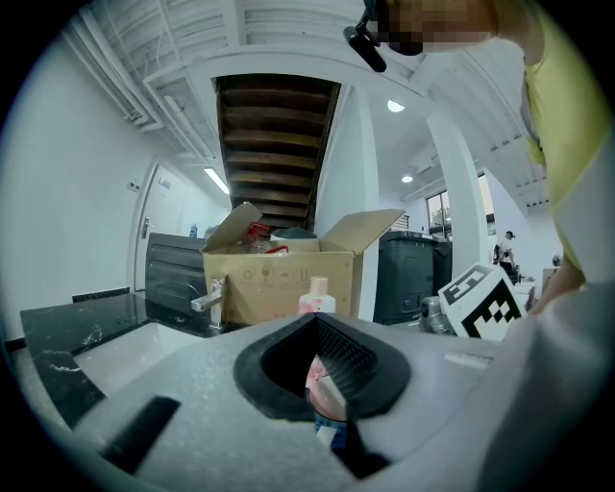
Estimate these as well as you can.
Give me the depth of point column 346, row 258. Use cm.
~45.6 cm
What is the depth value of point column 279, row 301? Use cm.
~44.4 cm
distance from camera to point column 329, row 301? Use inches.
~9.3 in
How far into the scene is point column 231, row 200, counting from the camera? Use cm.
~200.5 cm
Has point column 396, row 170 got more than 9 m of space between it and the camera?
no
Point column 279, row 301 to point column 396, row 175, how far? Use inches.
~264.8 in
